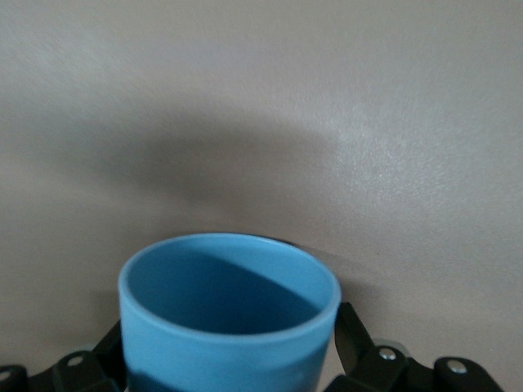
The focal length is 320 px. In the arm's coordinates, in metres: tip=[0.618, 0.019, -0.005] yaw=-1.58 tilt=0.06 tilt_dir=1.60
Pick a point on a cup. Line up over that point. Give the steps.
Cup: pixel (227, 312)
Spot straight below the gripper: (242, 312)
Offset right in the image: about -0.007 m
Offset up in the image: about 0.002 m
Image right, in the arm's axes = (cos(yaw), sin(yaw)) = (cos(-1.58), sin(-1.58)) = (-0.009, -1.000)
Image up, in the arm's axes = (-sin(yaw), cos(yaw)) = (1.000, -0.009)
Move = offset right * image right + offset up * image up = -0.007 * (-0.009, -1.000) + 0.002 * (1.000, -0.009) = (0.002, 0.007) m
New position = tip + move = (0.618, 0.019) + (0.002, 0.007) = (0.620, 0.026) m
Distance to move = sqrt(0.002^2 + 0.007^2) = 0.007 m
Lined up before the move (within 0.02 m)? 0.007 < 0.02, so yes
